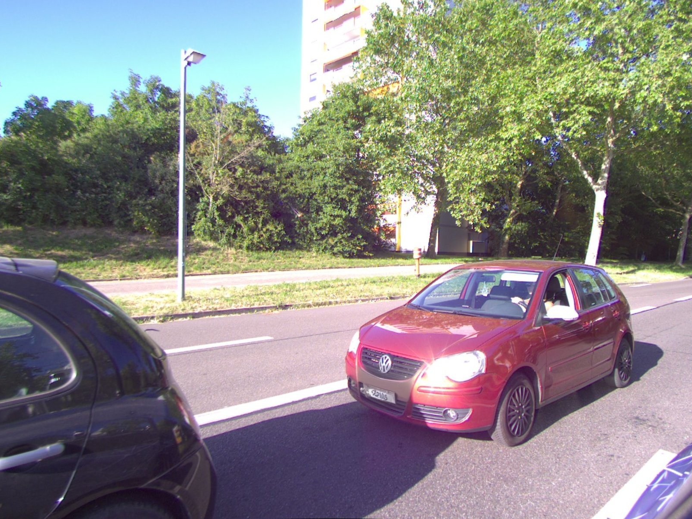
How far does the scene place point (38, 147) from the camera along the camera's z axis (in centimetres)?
1853

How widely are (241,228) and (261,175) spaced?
2.81m

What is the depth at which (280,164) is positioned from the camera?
24433 mm

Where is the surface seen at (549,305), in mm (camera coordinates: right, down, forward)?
(2120, 464, 4543)

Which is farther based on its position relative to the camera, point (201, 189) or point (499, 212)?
point (499, 212)

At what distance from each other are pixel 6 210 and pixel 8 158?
2.89 m

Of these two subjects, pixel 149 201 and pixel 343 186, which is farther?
pixel 343 186

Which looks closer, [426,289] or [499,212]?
[426,289]

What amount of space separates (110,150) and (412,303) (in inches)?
818

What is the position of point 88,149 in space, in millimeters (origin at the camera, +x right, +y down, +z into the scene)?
(-13217, -5405, 21562)

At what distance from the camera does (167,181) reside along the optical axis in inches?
827

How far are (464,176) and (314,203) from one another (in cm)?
860

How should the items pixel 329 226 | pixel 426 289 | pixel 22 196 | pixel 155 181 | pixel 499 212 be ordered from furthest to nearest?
pixel 499 212, pixel 329 226, pixel 155 181, pixel 22 196, pixel 426 289

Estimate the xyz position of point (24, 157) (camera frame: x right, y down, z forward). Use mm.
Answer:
(-13162, -4017, 17168)

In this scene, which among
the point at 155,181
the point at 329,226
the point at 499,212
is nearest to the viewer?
the point at 155,181

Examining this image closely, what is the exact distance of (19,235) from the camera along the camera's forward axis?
17.4m

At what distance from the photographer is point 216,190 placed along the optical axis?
2134 centimetres

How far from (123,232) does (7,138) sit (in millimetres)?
5668

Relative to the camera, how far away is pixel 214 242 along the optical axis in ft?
67.7

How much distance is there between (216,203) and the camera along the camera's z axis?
21.7 meters

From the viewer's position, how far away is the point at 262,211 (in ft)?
75.6

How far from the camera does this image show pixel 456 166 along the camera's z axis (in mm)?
24504

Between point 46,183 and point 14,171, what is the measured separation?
69.5 inches
